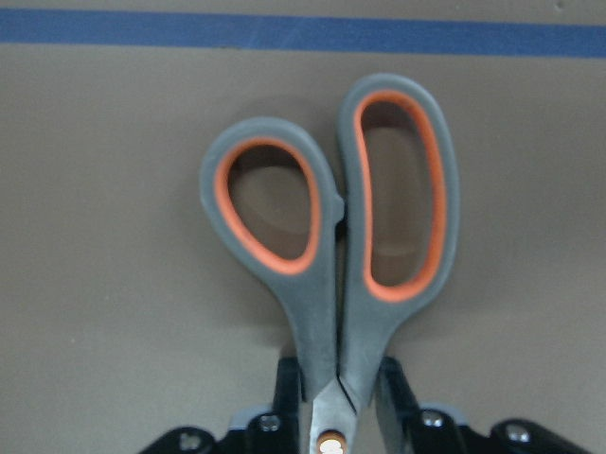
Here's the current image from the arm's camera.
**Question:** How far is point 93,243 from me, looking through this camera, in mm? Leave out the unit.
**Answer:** 142

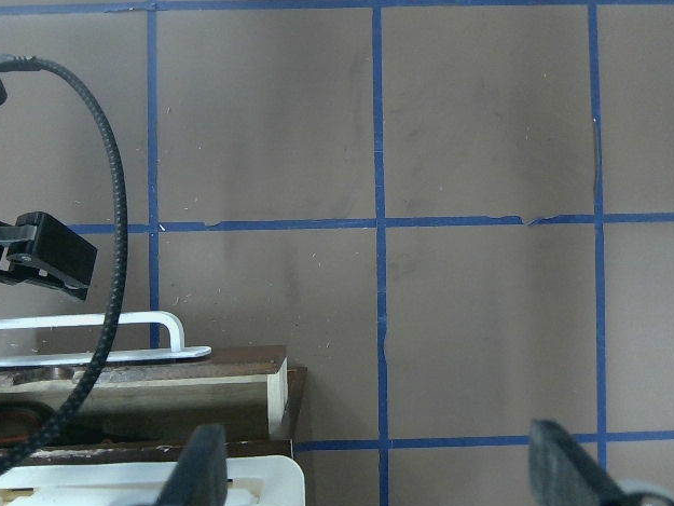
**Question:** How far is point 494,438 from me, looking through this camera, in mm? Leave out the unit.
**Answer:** 542

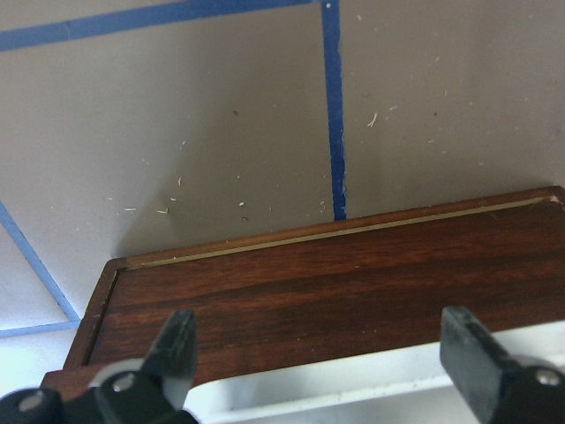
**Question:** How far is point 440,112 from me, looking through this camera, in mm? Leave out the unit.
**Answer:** 266

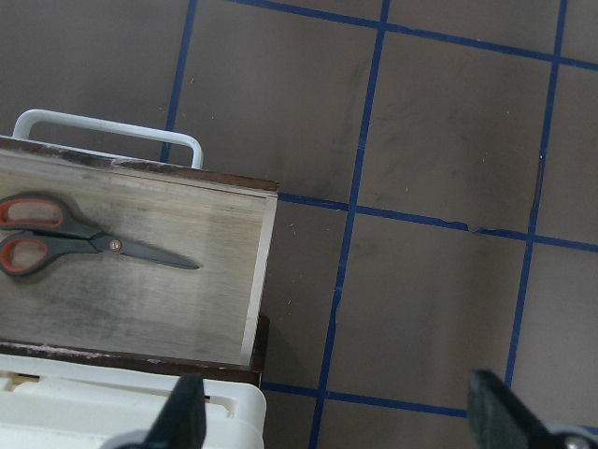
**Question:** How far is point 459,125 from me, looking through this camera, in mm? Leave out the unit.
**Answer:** 564

